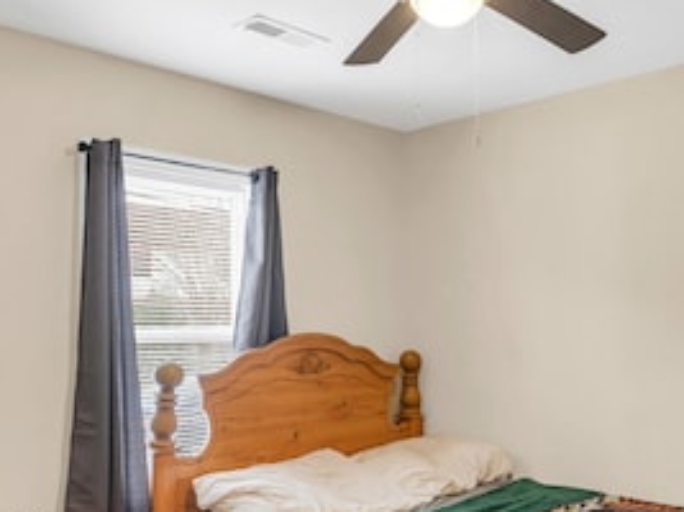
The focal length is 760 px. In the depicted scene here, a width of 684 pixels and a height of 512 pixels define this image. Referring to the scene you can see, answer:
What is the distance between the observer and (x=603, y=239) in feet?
11.4

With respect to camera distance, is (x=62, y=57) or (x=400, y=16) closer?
(x=400, y=16)

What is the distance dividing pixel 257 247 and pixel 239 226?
0.18 meters

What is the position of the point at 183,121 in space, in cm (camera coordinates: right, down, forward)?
(-68, -58, 346)

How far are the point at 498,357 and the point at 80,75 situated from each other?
2307mm

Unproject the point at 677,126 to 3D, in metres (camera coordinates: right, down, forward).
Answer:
(1.46, -0.55, 3.25)

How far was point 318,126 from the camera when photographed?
13.2ft

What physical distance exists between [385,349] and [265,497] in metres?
1.46

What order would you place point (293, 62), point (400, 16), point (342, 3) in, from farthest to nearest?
point (293, 62), point (342, 3), point (400, 16)

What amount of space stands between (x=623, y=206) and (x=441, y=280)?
109cm

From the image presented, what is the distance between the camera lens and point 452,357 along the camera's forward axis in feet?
13.3

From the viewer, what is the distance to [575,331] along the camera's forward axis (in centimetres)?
354

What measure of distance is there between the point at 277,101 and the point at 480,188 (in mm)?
1120

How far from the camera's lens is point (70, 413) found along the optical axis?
2.99m

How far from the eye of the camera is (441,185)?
419 cm

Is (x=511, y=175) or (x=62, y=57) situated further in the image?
(x=511, y=175)

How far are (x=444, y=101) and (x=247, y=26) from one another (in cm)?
124

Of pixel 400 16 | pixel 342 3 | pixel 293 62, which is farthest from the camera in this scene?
pixel 293 62

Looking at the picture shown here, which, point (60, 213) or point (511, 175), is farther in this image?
point (511, 175)

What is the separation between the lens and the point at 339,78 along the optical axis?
3.48 meters

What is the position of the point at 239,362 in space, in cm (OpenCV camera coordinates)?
(-44, 48, 339)

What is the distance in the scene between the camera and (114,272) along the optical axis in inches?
119

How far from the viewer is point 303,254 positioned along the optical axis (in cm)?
387
